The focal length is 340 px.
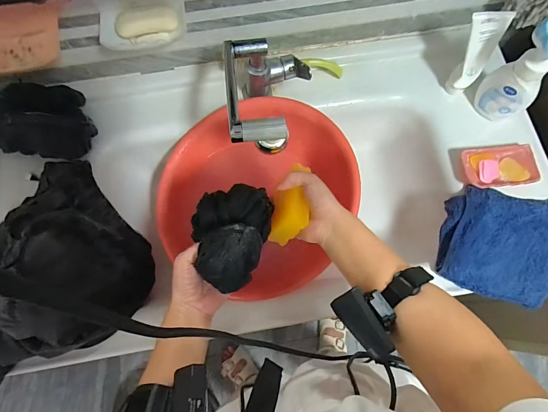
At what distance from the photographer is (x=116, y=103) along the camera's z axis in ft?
2.177

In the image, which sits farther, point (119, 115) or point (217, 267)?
point (119, 115)

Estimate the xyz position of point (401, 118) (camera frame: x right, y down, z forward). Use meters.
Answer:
(0.264, -0.182, 0.702)

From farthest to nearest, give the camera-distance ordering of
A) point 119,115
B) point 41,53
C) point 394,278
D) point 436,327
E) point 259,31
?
point 119,115
point 259,31
point 41,53
point 394,278
point 436,327

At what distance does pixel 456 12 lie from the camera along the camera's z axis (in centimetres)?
64.0

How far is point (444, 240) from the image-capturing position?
582mm

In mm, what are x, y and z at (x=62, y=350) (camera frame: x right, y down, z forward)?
(-311, 212, 495)

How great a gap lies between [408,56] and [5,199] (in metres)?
0.829

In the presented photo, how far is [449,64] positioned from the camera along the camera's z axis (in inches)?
26.81

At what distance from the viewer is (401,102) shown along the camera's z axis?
69.6 centimetres

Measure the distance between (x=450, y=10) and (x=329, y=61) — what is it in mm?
238

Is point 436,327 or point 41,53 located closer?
point 436,327

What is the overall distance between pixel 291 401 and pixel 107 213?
44.6 centimetres

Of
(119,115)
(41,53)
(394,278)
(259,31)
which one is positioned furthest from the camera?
(119,115)

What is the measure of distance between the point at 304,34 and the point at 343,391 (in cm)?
59.1

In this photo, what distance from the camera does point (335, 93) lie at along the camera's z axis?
0.686 metres

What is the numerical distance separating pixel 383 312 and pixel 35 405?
0.985 meters

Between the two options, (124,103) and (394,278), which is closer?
(394,278)

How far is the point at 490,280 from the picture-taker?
0.543 m

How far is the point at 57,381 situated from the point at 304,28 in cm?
111.5

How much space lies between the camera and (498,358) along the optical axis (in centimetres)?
30.0

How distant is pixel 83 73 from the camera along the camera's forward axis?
64.1cm

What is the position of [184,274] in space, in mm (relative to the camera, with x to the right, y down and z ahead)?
(-110, 84, 416)
